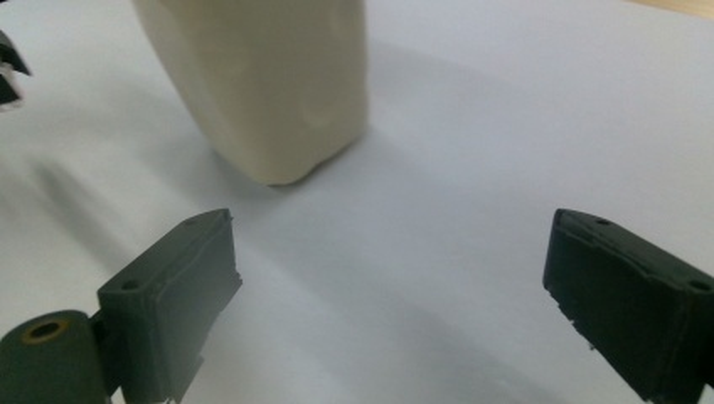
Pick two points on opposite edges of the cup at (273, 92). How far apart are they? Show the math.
Physical size ≈ 9.1 cm
Endpoints: (177, 92), (366, 92)
Size in the image = 366 − 177 = 189 px
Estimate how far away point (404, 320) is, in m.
0.147
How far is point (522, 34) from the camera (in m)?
0.270
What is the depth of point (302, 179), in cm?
19.9
